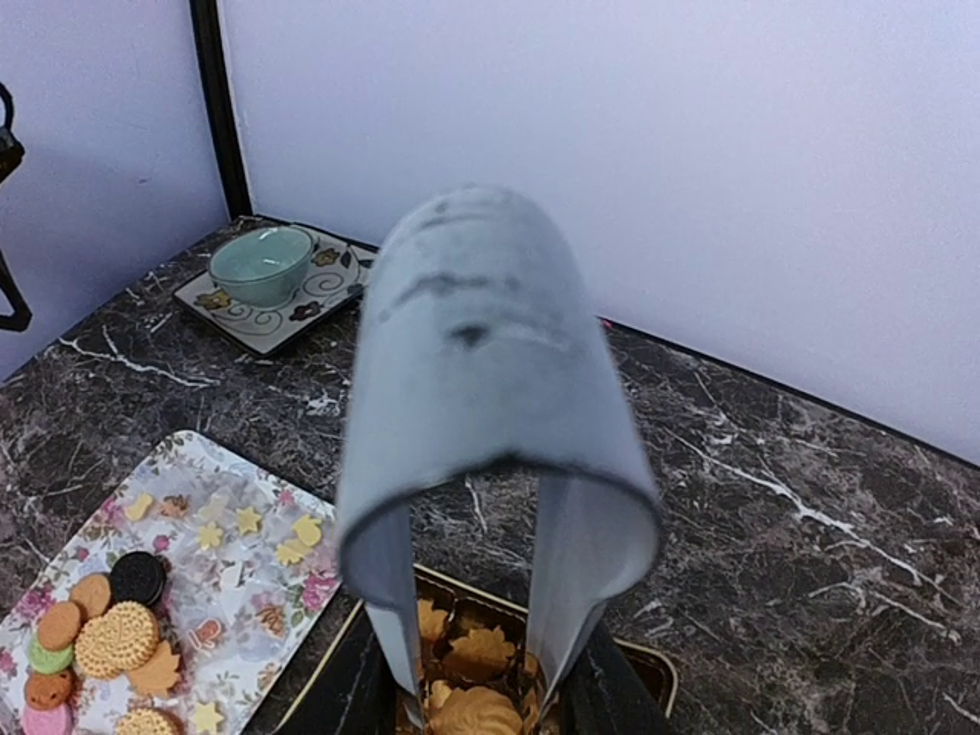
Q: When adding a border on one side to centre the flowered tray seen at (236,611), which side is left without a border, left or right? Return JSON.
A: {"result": "right"}
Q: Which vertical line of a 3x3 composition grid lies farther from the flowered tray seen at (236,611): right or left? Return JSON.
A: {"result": "right"}
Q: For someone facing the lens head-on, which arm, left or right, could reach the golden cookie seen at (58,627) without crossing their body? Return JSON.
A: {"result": "right"}
